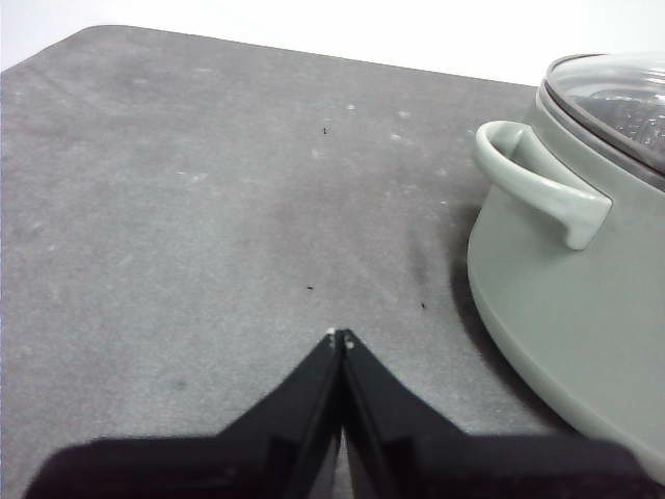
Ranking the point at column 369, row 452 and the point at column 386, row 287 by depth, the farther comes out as the point at column 386, row 287.
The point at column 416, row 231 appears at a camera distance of 0.362 metres.
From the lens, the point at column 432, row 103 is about 0.606 metres away.
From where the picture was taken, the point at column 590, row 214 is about 0.178 metres away.
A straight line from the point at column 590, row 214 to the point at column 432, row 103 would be 0.463 metres long.
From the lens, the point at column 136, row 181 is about 0.361 metres away.
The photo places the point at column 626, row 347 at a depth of 0.182 metres.
